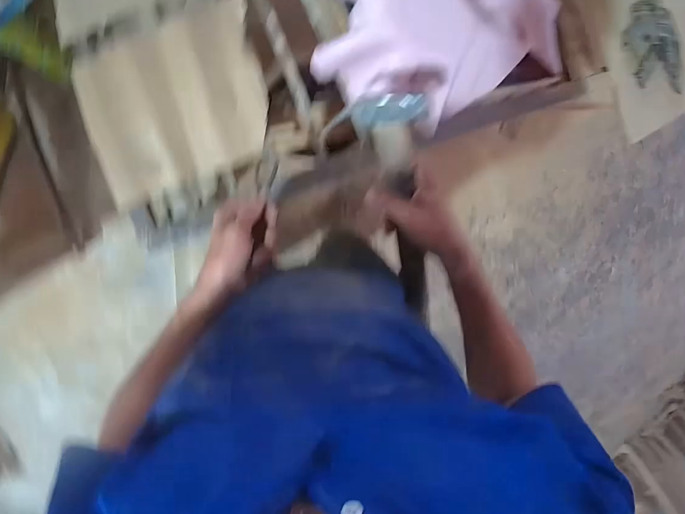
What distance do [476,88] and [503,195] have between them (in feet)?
3.57

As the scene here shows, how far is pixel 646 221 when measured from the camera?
5.500 feet

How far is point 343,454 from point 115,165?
614 millimetres

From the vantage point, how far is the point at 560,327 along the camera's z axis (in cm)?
169.9

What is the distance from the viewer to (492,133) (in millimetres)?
1408

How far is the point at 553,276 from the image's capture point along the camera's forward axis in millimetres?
1608

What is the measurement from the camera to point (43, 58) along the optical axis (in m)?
0.71

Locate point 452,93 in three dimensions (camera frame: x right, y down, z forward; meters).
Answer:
(0.157, -0.222, 0.471)

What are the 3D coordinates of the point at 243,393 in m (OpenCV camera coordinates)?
(-0.069, 0.100, 0.253)

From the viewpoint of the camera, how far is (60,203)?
1.10m

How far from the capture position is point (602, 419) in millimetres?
2248

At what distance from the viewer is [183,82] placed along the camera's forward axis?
55.7cm

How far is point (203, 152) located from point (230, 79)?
136 mm

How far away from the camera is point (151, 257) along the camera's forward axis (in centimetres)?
123.9

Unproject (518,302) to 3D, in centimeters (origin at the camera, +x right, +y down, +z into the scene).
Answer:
(81.9, 21.7, 160.8)

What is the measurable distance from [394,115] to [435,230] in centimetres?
13.1

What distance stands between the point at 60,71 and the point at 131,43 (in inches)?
25.39
